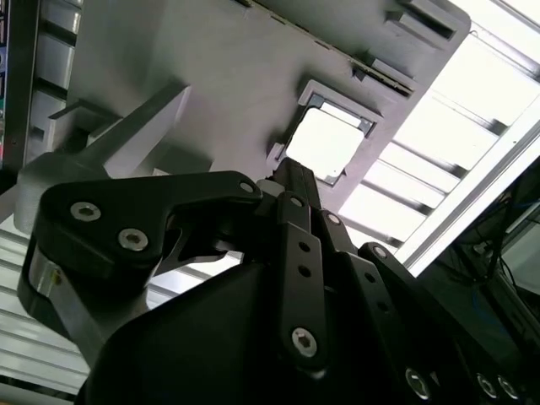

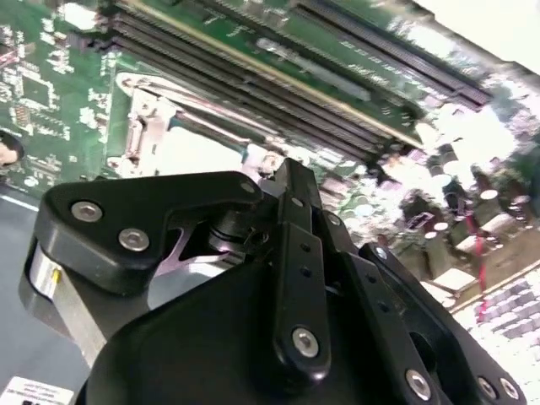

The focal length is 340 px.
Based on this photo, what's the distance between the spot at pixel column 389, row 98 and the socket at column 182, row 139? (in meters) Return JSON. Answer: {"value_m": 0.102}
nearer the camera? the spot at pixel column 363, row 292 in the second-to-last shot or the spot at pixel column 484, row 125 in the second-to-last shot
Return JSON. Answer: {"value": "spot at pixel column 363, row 292 in the second-to-last shot"}
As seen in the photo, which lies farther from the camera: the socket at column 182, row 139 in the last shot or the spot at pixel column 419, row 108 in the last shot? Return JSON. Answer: {"value": "socket at column 182, row 139 in the last shot"}
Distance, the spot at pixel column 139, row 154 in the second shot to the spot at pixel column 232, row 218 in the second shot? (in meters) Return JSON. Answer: {"value_m": 0.102}
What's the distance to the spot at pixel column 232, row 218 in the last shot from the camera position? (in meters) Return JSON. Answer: {"value_m": 0.107}
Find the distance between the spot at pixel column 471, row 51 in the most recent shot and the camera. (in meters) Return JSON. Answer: {"value_m": 0.131}
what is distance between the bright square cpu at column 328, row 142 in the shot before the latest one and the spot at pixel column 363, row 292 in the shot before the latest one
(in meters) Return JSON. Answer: {"value_m": 0.156}
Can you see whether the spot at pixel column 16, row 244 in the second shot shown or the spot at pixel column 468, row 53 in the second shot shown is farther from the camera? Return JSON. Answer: {"value": "spot at pixel column 16, row 244 in the second shot shown"}
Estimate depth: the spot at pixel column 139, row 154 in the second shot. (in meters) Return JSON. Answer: {"value_m": 0.184}
